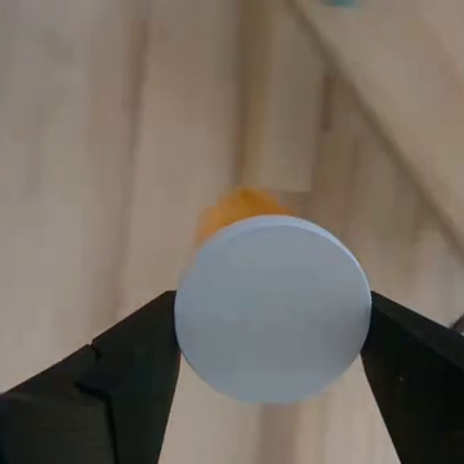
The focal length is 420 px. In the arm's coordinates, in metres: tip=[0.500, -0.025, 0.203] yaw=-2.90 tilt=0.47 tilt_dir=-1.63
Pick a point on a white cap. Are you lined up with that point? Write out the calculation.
White cap: at (272, 303)
Where the gripper would land: (274, 303)
Error right in the image ≈ -0.005 m
Error up in the image ≈ 0.001 m
Image right, in the arm's axes = (cos(yaw), sin(yaw)) = (cos(-2.90), sin(-2.90)) = (-0.971, -0.239)
Image up, in the arm's axes = (-sin(yaw), cos(yaw)) = (0.239, -0.971)
Move = error right · image right + error up · image up = -0.005 · (-0.971, -0.239) + 0.001 · (0.239, -0.971) = (0.005, 0.000) m
New position = tip + move = (0.500, -0.025) + (0.005, 0.000) = (0.505, -0.025) m
Length of the move = √(0.005² + 0.000²) = 0.005 m
Lined up (within 0.02 m)? 0.005 < 0.02, so yes
